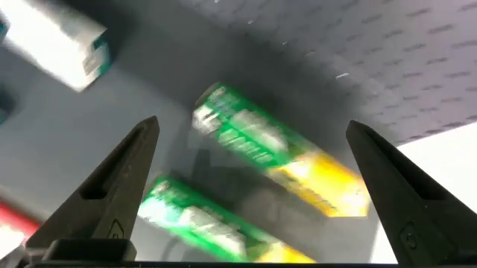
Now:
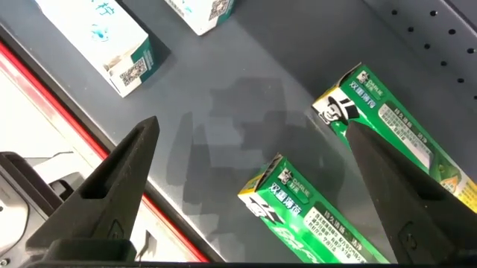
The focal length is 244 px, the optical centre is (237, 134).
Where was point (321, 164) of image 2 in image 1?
[216, 169]
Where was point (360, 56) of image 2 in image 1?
[234, 72]
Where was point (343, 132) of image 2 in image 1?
[226, 138]
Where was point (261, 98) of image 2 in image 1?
hidden
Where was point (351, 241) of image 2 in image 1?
[230, 226]
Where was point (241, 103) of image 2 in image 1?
hidden
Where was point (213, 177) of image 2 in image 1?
hidden
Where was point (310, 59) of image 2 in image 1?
[190, 83]
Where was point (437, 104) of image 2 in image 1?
[307, 95]
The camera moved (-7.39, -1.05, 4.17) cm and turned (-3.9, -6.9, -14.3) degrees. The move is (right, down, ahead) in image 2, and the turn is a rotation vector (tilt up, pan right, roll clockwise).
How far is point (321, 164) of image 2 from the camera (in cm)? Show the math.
Match in image 1: (216, 169)
Lens distortion: small
With the camera's turn undone = (216, 169) rotated by (3.9, 6.9, 14.3) degrees = (239, 150)
Shift in x = 239 - 321 = -82 px
Pixels from centre = 239 - 237 = 2 px
Depth = (focal length * move right - pixels from centre * move ahead) / shift = (244 * (-7.39) - 2 * 4.17) / (-82) = (-1803.16 - 8.34) / (-82) = -1811.5 / (-82) = 22.1 cm
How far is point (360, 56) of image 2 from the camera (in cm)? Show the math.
Match in image 1: (234, 72)
Lens distortion: small
With the camera's turn undone = (234, 72) rotated by (3.9, 6.9, 14.3) degrees = (281, 58)
Shift in x = 281 - 360 = -79 px
Pixels from centre = 281 - 237 = 44 px
Depth = (focal length * move right - pixels from centre * move ahead) / shift = (244 * (-7.39) - 44 * 4.17) / (-79) = (-1803.16 - 183.48) / (-79) = -1986.64 / (-79) = 25.1 cm
